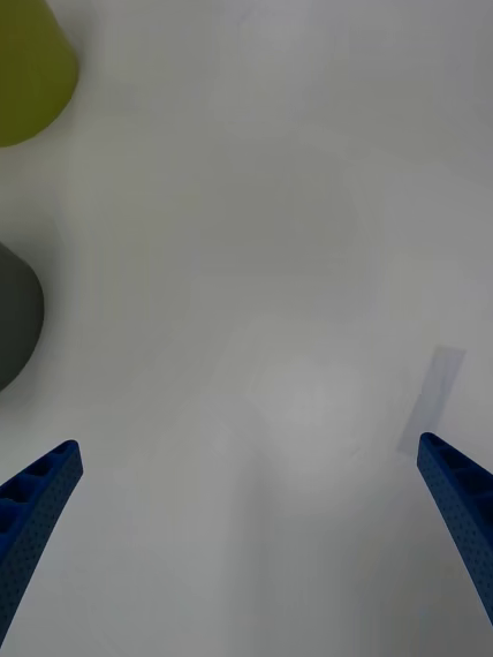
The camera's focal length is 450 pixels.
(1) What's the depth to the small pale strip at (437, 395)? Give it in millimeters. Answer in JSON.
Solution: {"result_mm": 323}
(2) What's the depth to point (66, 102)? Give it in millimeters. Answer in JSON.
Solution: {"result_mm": 484}
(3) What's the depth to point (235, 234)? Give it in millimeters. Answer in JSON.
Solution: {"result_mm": 397}
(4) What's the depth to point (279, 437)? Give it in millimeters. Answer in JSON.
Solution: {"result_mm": 339}
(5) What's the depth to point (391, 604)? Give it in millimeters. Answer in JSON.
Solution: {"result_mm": 286}
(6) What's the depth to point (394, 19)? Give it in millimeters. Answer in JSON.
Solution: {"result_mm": 428}
